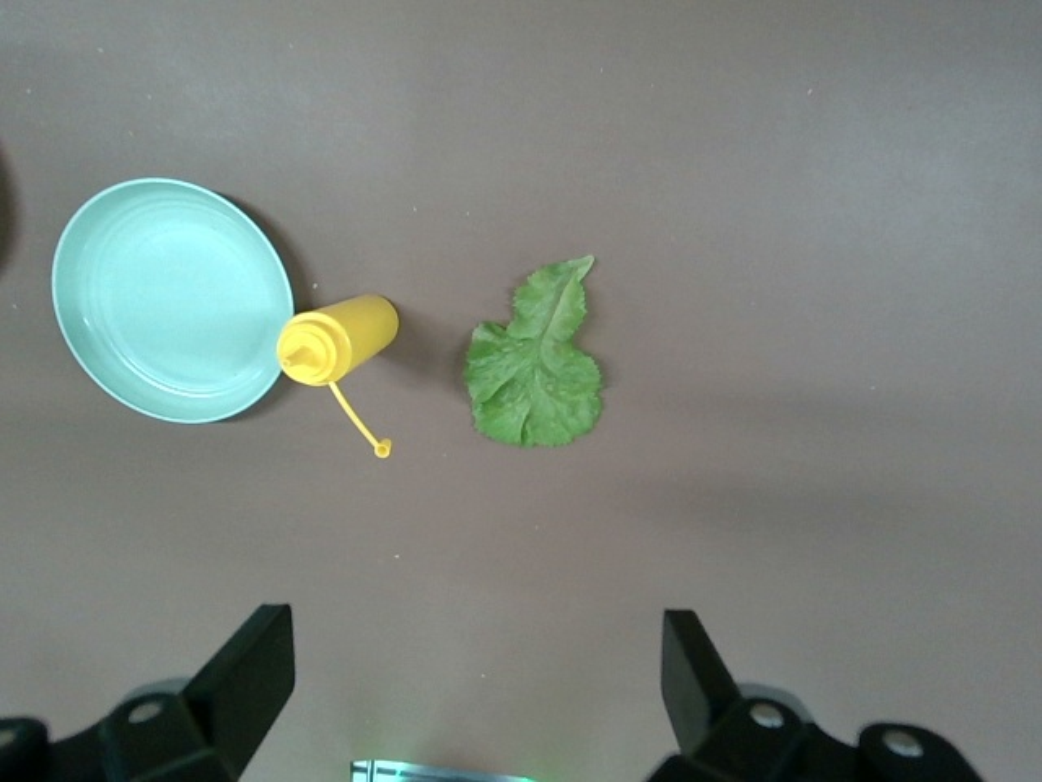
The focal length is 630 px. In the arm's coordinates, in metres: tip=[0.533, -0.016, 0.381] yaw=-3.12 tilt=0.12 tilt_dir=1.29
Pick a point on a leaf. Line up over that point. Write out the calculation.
Leaf: pixel (533, 386)
Going straight down, the gripper lands at: (524, 361)
Error right in the picture ~ 0.008 m
Error up in the picture ~ -0.022 m
Picture right, in the arm's axes = (cos(yaw), sin(yaw)) = (cos(-3.12), sin(-3.12)) = (-1.000, -0.022)
Picture up, in the arm's axes = (-sin(yaw), cos(yaw)) = (0.022, -1.000)
Move = error right * picture right + error up * picture up = 0.008 * (-1.000, -0.022) + (-0.022) * (0.022, -1.000) = (-0.008, 0.022) m
Goal = tip + move = (0.533, -0.016) + (-0.008, 0.022) = (0.525, 0.006) m
Length of the move = sqrt((-0.008)**2 + 0.022**2) = 0.023 m
Lined up already (within 0.02 m)? 0.023 >= 0.02, so no
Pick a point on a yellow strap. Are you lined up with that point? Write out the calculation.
Yellow strap: pixel (381, 447)
Going straight down, the gripper lands at: (524, 361)
Error right in the picture ~ -0.092 m
Error up in the picture ~ -0.035 m
Picture right, in the arm's axes = (cos(yaw), sin(yaw)) = (cos(-3.12), sin(-3.12)) = (-1.000, -0.022)
Picture up, in the arm's axes = (-sin(yaw), cos(yaw)) = (0.022, -1.000)
Move = error right * picture right + error up * picture up = -0.092 * (-1.000, -0.022) + (-0.035) * (0.022, -1.000) = (0.091, 0.037) m
Goal = tip + move = (0.533, -0.016) + (0.091, 0.037) = (0.624, 0.021) m
Length of the move = sqrt(0.091**2 + 0.037**2) = 0.098 m
Lined up (within 0.02 m)? 0.098 >= 0.02, so no
